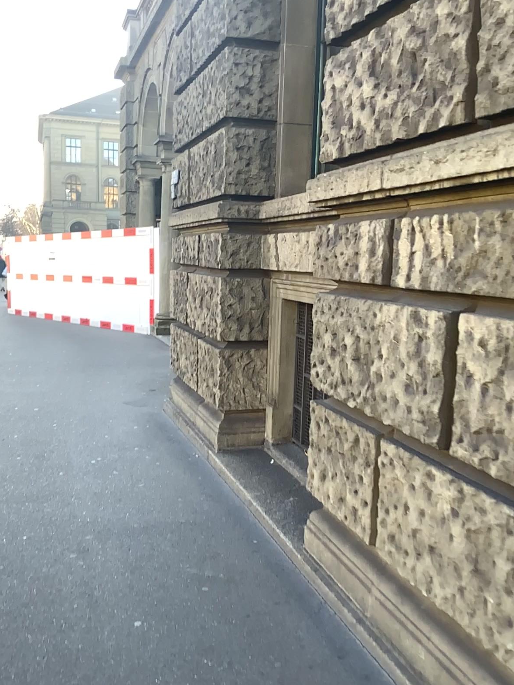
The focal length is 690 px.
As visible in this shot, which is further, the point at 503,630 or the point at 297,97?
the point at 297,97

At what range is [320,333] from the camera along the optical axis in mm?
3079

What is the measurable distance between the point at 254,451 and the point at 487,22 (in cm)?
350

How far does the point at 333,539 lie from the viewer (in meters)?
3.06

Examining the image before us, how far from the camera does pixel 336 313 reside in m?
2.97

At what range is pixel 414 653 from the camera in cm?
240

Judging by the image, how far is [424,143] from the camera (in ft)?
7.50

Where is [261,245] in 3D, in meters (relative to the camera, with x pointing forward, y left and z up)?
(4.71, -0.03, 0.66)

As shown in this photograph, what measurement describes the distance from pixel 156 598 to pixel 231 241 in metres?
2.64

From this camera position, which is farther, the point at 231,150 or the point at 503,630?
the point at 231,150

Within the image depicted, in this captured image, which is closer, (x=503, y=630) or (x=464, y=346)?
(x=503, y=630)

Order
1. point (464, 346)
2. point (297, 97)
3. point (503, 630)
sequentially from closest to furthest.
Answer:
point (503, 630) → point (464, 346) → point (297, 97)

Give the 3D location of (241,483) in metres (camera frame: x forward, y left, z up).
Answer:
(4.39, 0.10, -0.89)

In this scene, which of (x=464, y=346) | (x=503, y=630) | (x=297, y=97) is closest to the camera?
(x=503, y=630)

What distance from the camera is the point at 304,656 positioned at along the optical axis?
8.44ft

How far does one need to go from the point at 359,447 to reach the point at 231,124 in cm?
285

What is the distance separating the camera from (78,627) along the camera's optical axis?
2756 mm

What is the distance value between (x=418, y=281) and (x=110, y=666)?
1762 millimetres

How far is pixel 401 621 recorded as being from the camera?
2.49 meters

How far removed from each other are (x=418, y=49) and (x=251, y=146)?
2502 millimetres

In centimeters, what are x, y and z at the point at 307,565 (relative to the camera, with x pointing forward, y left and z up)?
(329, -24, -105)

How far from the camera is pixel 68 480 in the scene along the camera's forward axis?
4.45m

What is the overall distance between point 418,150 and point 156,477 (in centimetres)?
295
